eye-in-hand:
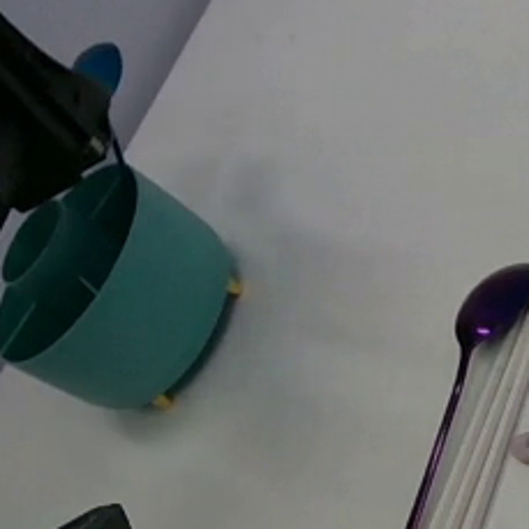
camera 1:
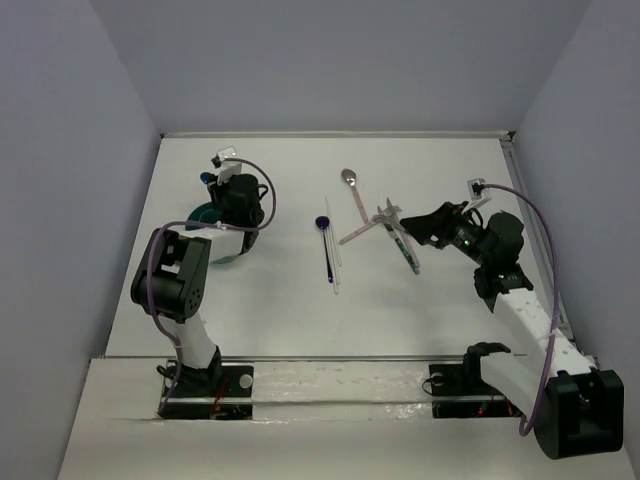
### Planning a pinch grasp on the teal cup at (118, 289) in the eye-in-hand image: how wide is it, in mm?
about 143 millimetres

